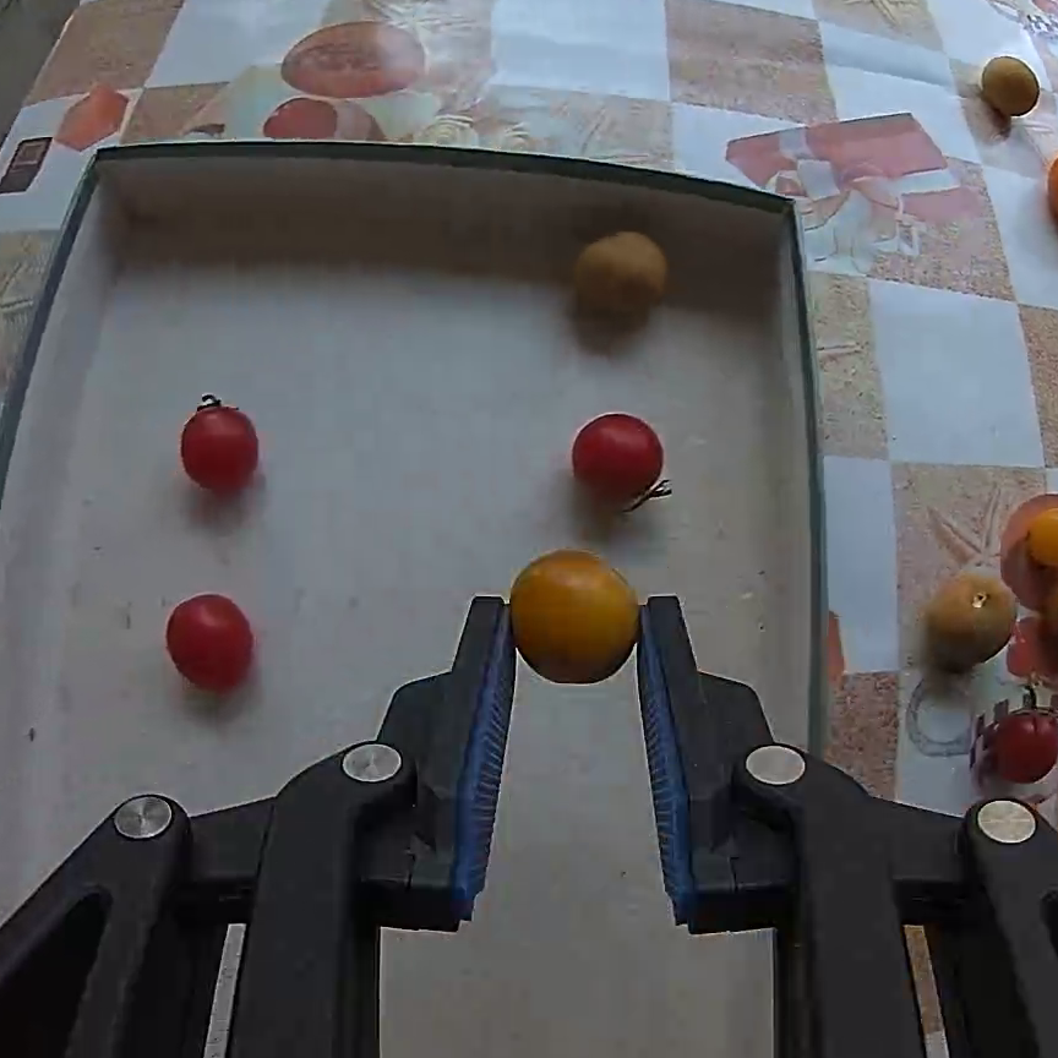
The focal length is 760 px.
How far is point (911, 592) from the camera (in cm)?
20.6
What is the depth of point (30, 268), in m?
0.20
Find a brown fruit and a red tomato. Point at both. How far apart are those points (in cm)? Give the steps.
Brown fruit: pixel (620, 276), depth ≈ 20.1 cm
Red tomato: pixel (616, 453), depth ≈ 18.4 cm
Difference across the image ≈ 4.7 cm
Depth difference = 20.1 - 18.4 = 1.7 cm
Total distance = sqrt(difference across the image^2 + depth difference^2) = sqrt(4.7^2 + 1.7^2) = 5.0 cm
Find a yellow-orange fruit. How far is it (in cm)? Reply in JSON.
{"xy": [573, 615], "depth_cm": 11.1}
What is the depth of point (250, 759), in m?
0.17
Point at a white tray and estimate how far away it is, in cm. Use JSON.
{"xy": [305, 721], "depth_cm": 17.1}
